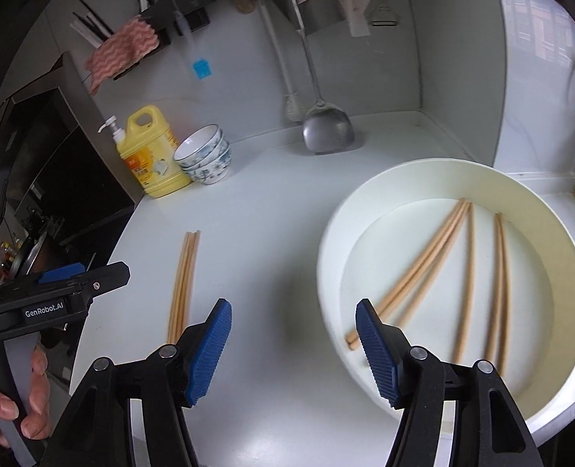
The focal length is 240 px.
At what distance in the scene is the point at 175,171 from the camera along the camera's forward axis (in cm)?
50.4

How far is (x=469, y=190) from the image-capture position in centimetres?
24.5

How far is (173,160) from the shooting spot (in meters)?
0.487

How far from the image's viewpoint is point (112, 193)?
1.783 feet

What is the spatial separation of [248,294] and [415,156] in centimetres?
37.1

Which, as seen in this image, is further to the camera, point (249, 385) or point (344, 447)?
point (249, 385)

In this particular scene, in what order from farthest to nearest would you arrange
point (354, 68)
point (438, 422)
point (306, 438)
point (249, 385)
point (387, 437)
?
point (354, 68), point (249, 385), point (306, 438), point (387, 437), point (438, 422)

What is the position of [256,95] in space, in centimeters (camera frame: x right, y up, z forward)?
(-6.7, 29.5, 45.2)

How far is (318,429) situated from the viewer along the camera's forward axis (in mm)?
169

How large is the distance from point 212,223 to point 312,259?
204mm

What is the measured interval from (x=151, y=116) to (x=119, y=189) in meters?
0.247

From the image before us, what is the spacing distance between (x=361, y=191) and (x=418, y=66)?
0.390 meters

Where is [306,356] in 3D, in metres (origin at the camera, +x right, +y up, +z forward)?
(0.019, -0.125, 0.224)

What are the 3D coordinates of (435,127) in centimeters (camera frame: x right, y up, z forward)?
(29.4, 21.9, 38.6)

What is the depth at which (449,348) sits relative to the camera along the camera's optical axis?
160 mm

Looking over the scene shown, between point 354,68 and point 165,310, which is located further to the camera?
point 354,68

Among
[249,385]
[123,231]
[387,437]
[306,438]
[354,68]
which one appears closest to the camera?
[387,437]

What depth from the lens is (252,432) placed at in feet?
0.588

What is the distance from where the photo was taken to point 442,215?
25.6cm

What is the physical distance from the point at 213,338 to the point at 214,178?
451 millimetres

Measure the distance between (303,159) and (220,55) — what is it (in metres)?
0.288

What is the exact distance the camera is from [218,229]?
39.6 cm

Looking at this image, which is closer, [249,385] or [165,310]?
[249,385]
